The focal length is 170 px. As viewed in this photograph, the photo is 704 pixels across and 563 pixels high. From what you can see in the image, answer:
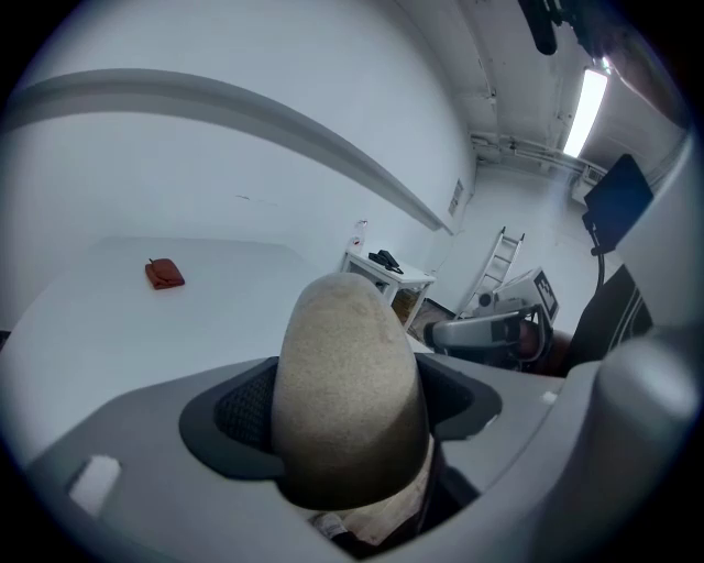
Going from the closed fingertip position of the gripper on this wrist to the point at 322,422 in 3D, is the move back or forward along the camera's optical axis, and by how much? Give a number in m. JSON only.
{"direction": "back", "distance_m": 0.055}

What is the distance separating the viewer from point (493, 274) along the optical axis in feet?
7.771

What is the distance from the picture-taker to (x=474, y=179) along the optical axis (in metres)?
2.427

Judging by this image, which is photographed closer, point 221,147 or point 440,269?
point 221,147

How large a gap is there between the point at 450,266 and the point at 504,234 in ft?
3.717

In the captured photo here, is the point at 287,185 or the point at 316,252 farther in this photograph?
the point at 316,252

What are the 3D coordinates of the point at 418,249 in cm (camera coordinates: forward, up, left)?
(225.6, 45.2, -94.3)

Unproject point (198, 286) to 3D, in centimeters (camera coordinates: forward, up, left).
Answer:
(36.7, -1.7, 43.1)

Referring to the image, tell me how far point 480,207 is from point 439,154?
1.755 meters

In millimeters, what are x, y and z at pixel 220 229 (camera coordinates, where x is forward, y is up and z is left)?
(725, 273, 700)

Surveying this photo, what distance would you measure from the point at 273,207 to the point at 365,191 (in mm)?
739

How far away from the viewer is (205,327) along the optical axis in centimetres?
27.1

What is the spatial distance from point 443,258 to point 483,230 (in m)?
0.906

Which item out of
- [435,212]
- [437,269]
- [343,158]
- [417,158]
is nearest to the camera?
[343,158]

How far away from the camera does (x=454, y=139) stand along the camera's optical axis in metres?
1.492

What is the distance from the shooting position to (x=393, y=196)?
1464mm

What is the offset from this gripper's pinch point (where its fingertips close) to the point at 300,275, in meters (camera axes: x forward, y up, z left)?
(0.553, 0.074, 0.220)

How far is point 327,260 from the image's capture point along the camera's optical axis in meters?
1.301

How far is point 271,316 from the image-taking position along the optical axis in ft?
1.260

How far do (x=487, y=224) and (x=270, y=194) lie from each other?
131.04 inches

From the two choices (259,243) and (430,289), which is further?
(430,289)

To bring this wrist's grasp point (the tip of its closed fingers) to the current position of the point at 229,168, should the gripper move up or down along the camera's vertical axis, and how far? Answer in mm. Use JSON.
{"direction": "up", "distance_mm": 611}

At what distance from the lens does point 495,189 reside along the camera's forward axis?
2237 mm

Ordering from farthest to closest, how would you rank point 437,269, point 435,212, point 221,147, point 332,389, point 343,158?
point 437,269 > point 435,212 > point 343,158 > point 221,147 > point 332,389

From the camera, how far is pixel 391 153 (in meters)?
1.038

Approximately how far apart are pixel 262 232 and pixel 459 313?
312.2 cm

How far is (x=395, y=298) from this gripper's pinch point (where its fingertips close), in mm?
2138
